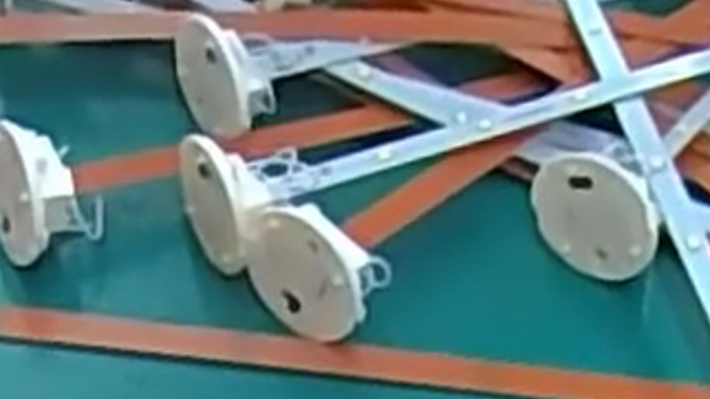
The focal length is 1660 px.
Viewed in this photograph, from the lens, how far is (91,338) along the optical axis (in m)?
0.444

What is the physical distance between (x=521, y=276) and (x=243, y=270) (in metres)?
0.083

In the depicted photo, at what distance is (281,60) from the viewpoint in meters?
0.507

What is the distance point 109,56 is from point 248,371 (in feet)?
0.455

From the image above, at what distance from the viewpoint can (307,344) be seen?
1.463 ft

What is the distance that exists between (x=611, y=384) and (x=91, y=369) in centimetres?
13.9

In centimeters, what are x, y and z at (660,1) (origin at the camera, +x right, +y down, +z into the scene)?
(10.3, -6.7, 56.3)

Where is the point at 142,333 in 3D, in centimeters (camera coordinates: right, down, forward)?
(-5.7, 3.6, 44.5)

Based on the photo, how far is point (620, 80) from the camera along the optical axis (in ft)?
1.668

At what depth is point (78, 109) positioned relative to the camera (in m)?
0.522

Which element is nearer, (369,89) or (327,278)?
(327,278)

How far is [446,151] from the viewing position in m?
0.484

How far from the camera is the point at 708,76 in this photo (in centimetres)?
51.9

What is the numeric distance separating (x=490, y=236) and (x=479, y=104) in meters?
0.048

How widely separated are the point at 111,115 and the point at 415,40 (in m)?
0.099

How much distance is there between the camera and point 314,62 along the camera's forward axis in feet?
1.680

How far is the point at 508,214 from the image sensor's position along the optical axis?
0.493 metres

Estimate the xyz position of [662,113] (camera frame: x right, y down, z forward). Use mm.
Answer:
(94, -26, 509)

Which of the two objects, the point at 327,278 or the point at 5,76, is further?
the point at 5,76

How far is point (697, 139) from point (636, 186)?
5.6 cm
